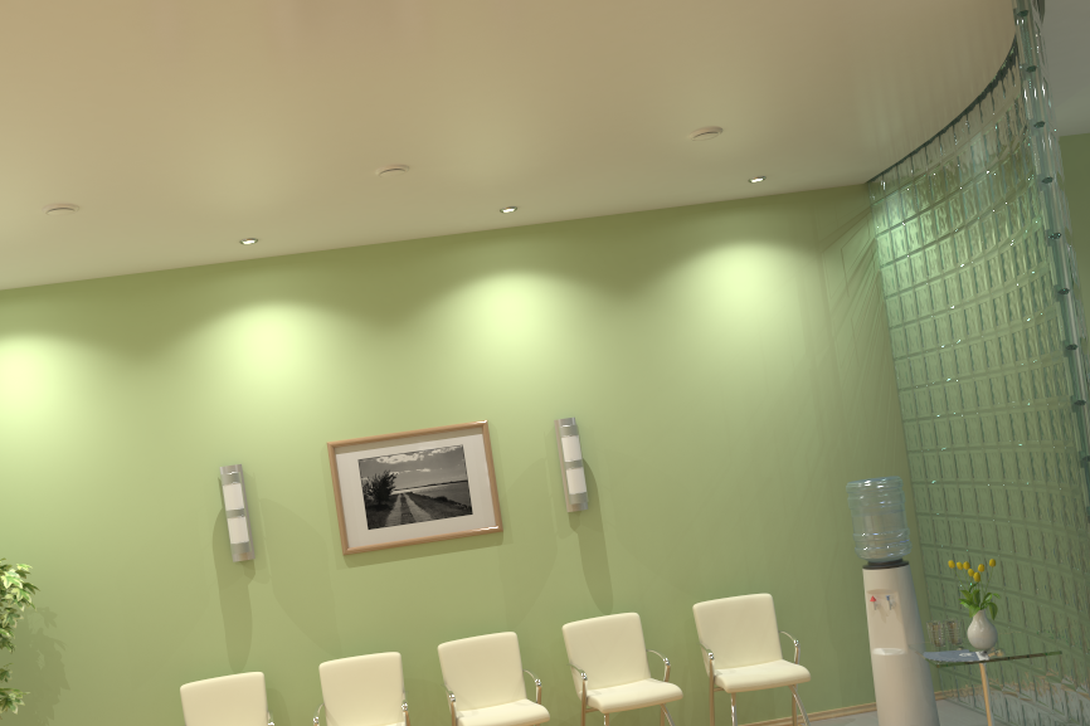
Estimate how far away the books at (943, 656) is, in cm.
559.6
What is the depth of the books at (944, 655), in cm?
561.4
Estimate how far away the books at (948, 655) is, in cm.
563.2
